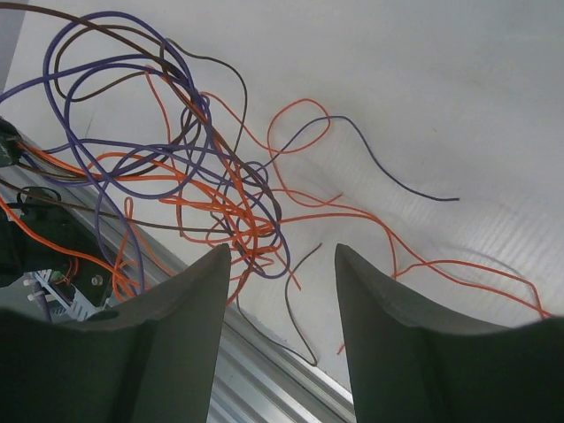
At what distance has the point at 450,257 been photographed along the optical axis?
27.2 centimetres

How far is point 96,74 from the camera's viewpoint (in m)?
0.433

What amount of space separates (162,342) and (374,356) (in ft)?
0.164

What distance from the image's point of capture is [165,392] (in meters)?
0.072

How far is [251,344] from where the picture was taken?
13.64 inches

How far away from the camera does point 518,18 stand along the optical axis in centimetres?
25.2

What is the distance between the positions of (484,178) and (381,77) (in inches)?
4.60

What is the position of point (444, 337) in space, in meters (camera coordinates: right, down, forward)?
(0.023, 0.018, 0.048)

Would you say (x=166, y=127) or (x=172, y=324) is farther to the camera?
(x=166, y=127)

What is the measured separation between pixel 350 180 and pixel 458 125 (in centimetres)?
9.4

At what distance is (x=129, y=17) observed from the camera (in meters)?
0.399

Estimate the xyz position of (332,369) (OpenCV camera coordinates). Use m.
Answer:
(0.046, 0.142, 0.312)

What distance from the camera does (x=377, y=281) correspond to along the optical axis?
10.1 cm

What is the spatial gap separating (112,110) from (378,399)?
0.440 m

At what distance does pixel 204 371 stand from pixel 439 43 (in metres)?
0.289

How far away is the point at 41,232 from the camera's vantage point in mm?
410

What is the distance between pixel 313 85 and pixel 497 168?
16.7 cm

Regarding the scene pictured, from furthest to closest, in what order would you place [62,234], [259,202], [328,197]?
[62,234]
[259,202]
[328,197]

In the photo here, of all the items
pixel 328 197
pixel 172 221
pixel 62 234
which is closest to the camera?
pixel 328 197

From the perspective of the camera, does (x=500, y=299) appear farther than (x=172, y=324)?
Yes

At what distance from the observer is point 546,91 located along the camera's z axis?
0.804 feet

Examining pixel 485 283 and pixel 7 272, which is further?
pixel 7 272

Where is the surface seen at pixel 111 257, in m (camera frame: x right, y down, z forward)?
(-0.206, 0.055, 0.420)
